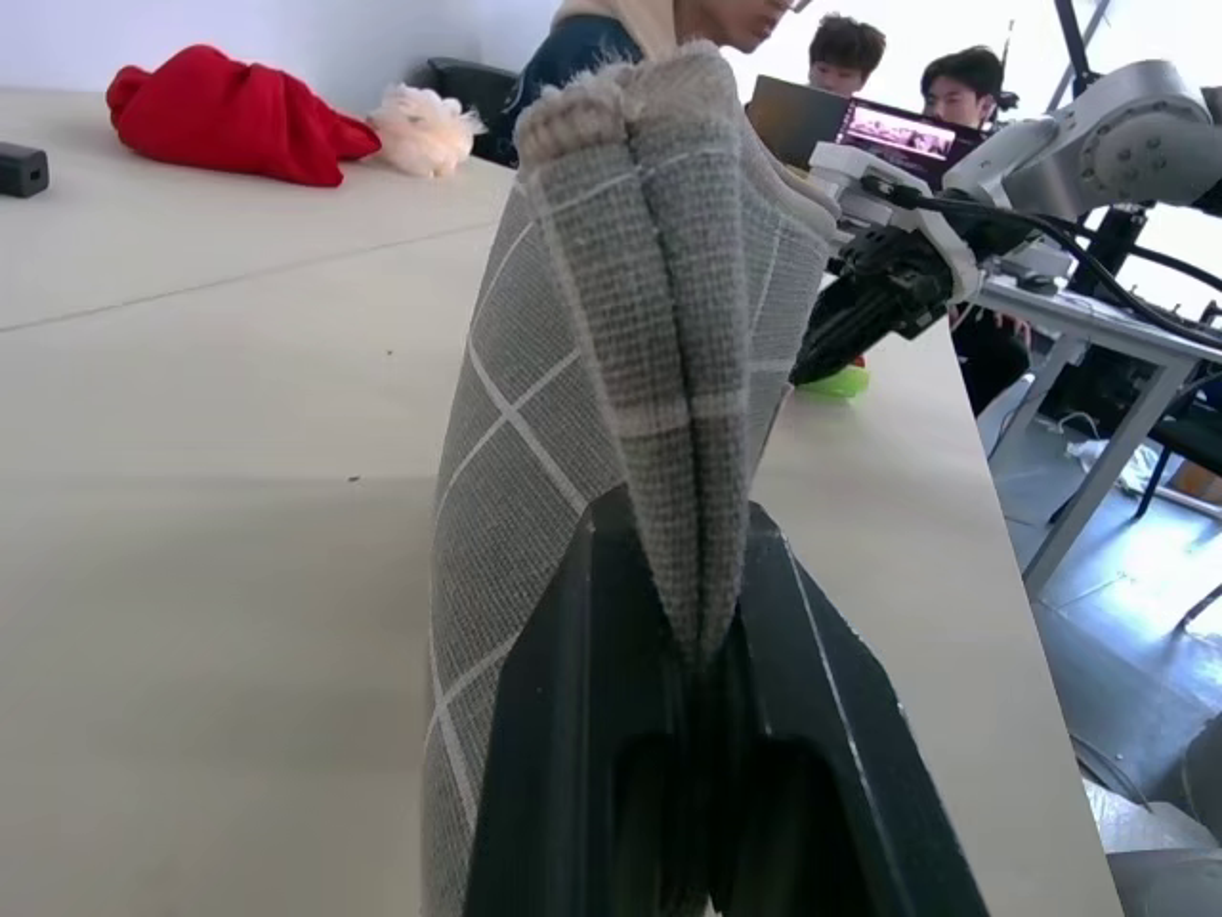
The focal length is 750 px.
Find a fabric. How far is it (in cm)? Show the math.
Pixel: (205, 113)
Endpoints: (235, 171), (251, 65)
Size in the image = √((251 - 235)² + (171 - 65)²) = 107 px
Actual size ≈ 7.3 cm
Depth = focal length · actual size / size in the image = 750 · 7.3 / 107 = 51.2 cm
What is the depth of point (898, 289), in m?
0.367
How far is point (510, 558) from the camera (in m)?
0.108
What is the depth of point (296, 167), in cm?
53.5
